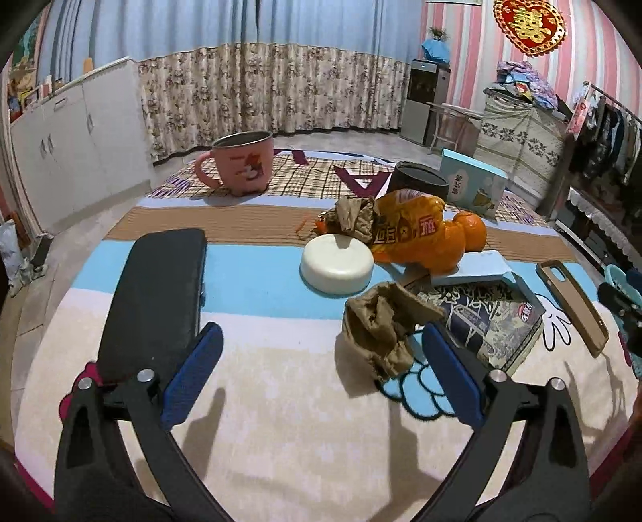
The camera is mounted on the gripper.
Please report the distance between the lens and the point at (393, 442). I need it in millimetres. 104 mm.
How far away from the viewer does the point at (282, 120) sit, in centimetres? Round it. 211 cm.
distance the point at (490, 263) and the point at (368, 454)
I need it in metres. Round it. 0.18 m.
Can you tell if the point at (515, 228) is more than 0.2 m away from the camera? Yes.
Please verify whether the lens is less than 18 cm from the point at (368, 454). Yes.
